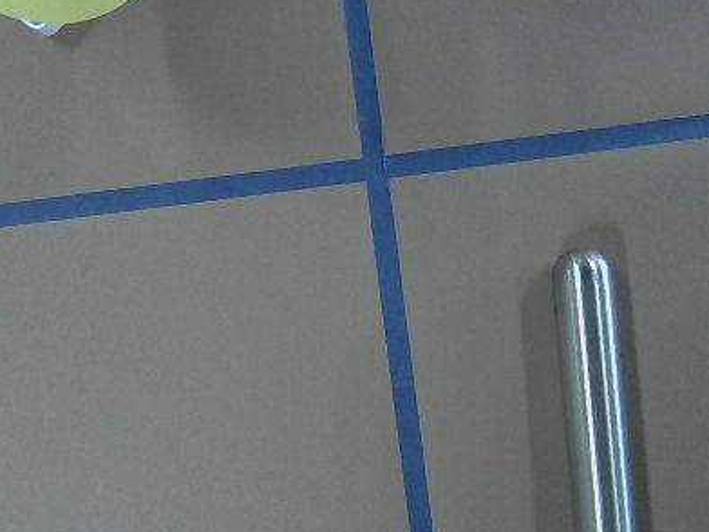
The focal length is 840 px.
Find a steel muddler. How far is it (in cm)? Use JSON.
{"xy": [603, 471], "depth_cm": 34.7}
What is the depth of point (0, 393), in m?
0.36
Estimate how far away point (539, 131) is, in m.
0.35
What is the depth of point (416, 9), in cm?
35.2
